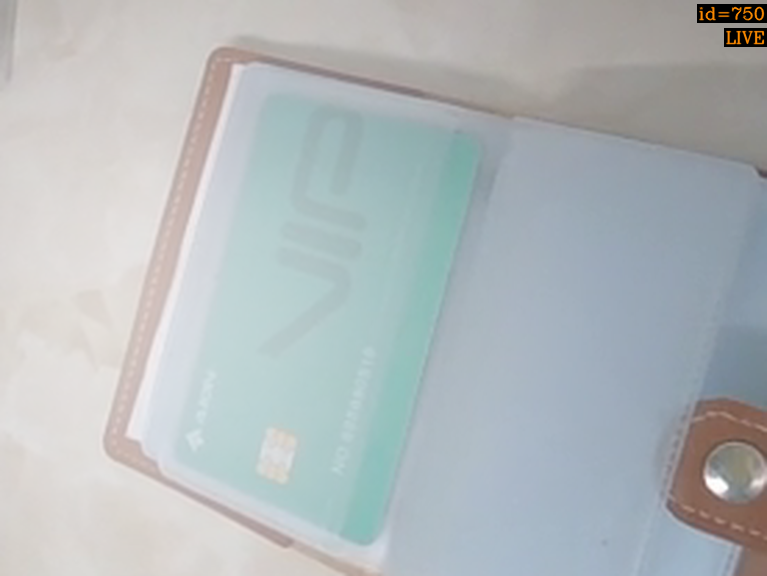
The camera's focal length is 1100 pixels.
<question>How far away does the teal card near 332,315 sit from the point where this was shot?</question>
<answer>Around 230mm.</answer>
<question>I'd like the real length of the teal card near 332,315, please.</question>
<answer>87mm end to end.</answer>
